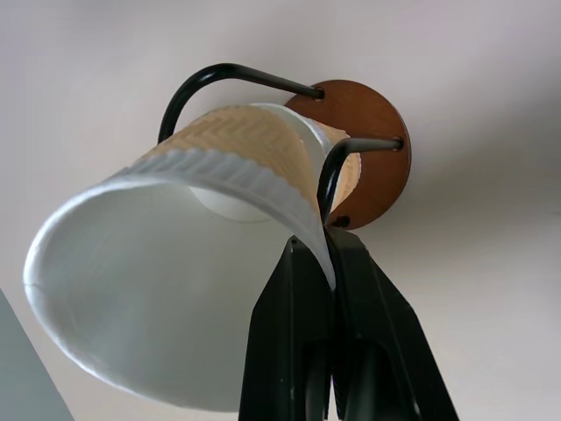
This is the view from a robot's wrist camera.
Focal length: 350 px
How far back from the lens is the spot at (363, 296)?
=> 6.4 cm
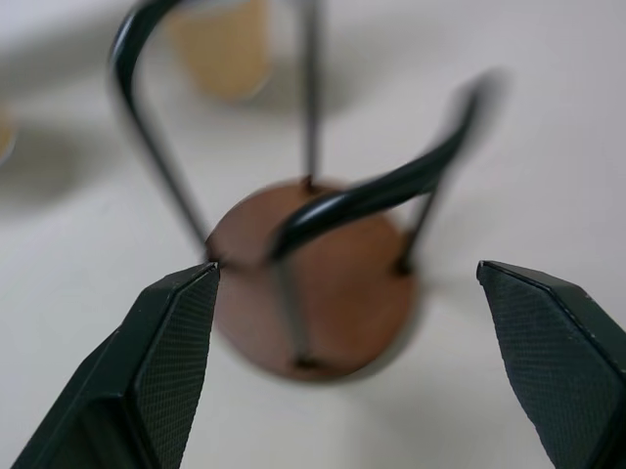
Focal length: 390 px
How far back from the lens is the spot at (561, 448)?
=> 6.8 cm
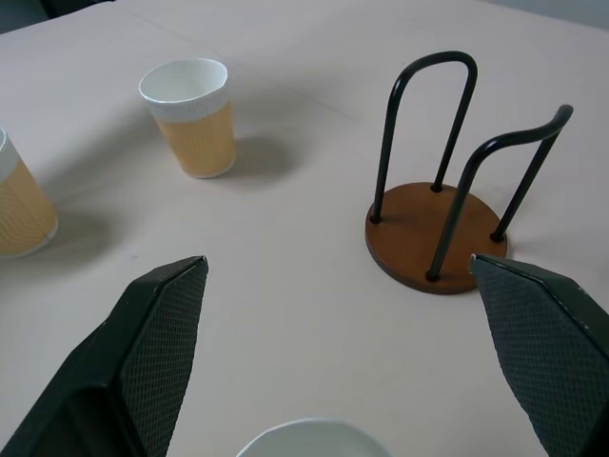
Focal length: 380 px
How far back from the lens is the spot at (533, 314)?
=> 7.6 cm
